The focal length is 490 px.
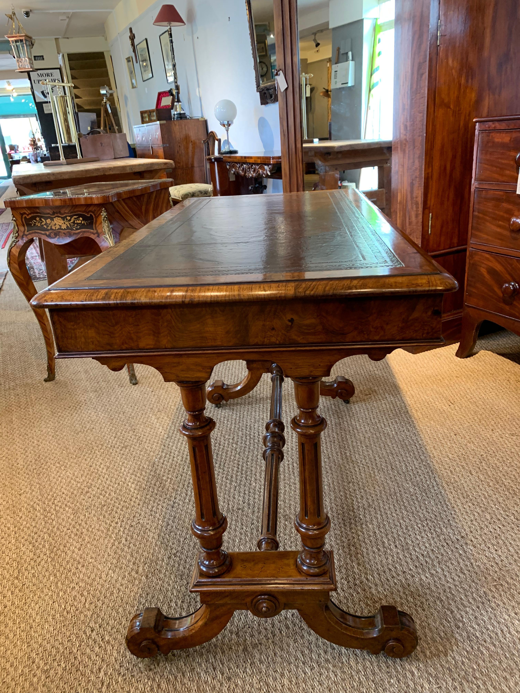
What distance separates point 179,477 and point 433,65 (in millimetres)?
1824

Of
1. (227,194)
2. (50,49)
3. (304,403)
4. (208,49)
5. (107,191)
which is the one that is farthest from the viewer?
(50,49)

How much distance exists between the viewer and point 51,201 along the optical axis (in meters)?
1.77

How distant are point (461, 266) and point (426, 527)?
4.76ft

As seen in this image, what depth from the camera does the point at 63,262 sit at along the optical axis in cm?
262

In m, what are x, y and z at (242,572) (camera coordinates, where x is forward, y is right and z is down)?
(0.96, -0.03, 0.44)

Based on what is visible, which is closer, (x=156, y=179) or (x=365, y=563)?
(x=365, y=563)

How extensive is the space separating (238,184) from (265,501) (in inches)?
145

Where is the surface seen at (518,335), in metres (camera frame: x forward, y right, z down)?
(2.05, 1.08, -0.04)

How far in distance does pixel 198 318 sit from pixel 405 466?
1.02m

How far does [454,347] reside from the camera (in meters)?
2.30

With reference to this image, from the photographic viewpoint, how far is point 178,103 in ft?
18.3

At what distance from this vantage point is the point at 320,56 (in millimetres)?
2400

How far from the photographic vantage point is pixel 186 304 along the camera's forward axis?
2.30 ft

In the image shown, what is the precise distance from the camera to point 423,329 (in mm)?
711

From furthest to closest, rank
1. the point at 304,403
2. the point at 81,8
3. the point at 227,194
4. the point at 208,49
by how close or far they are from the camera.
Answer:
1. the point at 81,8
2. the point at 208,49
3. the point at 227,194
4. the point at 304,403

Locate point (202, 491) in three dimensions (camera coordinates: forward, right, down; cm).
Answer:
(94, -11, 28)

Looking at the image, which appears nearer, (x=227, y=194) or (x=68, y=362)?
(x=68, y=362)

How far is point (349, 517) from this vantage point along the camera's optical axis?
131 cm

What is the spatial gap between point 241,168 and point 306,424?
3.11 meters

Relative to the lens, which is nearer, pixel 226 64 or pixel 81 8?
pixel 226 64

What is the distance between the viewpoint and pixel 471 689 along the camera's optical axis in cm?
88

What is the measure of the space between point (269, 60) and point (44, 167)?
1693 mm
